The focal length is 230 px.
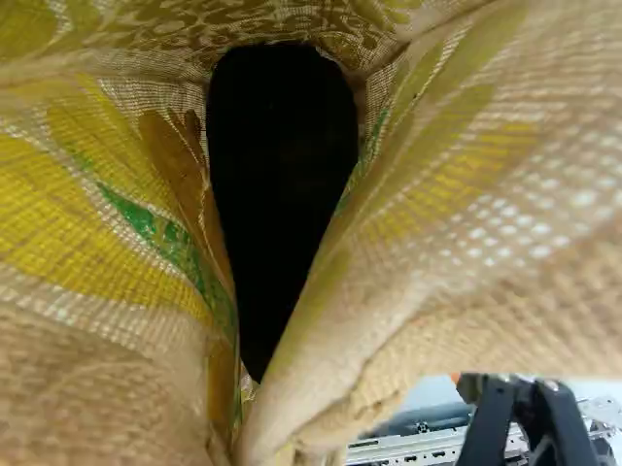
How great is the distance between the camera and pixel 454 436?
16.32 inches

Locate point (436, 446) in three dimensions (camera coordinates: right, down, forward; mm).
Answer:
(208, 362, 412)

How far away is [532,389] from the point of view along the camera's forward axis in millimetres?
104

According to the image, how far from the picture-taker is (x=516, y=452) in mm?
388

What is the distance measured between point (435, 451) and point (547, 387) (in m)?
0.450

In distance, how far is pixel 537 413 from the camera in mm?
100

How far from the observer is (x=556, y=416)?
0.288 feet

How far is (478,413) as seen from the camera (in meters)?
0.091

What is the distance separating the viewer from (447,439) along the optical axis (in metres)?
0.415

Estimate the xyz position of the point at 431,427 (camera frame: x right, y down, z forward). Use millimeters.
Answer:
(215, 359, 452)

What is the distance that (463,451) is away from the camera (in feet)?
0.262

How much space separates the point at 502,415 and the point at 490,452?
0.018 metres

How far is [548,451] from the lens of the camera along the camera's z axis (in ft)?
0.272

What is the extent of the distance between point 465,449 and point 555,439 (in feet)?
0.114

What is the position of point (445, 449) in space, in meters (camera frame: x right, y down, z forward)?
(0.222, 0.366, 0.410)
